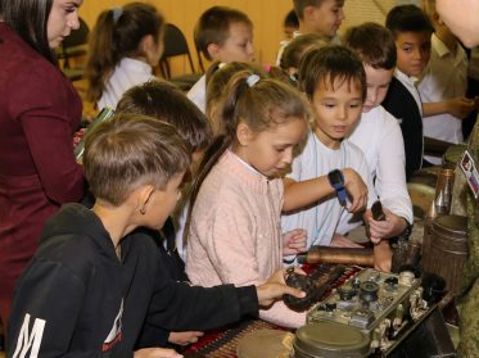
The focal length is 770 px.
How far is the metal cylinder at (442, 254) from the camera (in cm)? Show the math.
Edge pixels: (456, 215), (449, 292)
Actual size: about 20.5 cm
Apparent size = sqrt((456 - 449)^2 + (292 - 215)^2) = 77 px
Depth = focal length * actual size / apparent size = 770 * 20.5 / 77 = 205.0 cm
